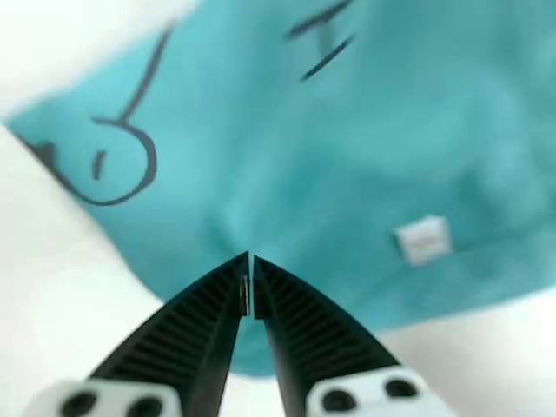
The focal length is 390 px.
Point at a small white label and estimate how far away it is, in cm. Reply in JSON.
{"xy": [423, 239], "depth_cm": 17.9}
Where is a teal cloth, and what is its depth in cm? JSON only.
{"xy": [292, 168], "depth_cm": 17.1}
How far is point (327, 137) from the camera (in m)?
0.169
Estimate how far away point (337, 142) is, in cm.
17.0
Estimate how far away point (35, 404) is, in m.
0.070
